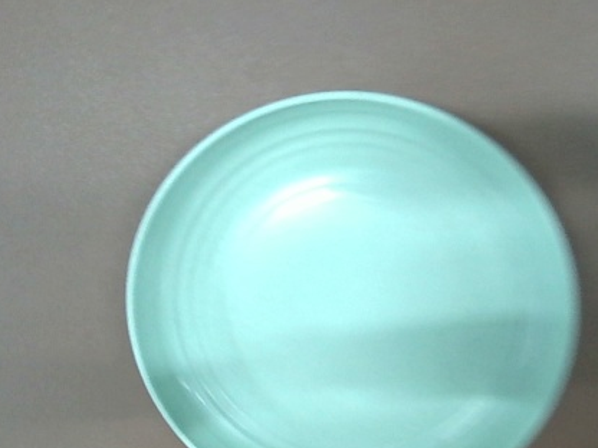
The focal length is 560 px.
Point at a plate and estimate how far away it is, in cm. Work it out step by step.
Position in the image: (352, 286)
Endpoints: (127, 304), (577, 304)
Apparent size = 577 - 127 = 450 px
Real size ≈ 19.9 cm
Depth = focal length · real size / apparent size = 560 · 19.9 / 450 = 24.8 cm
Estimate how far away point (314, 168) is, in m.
0.248
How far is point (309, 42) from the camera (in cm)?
24.0
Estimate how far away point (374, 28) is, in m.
0.237
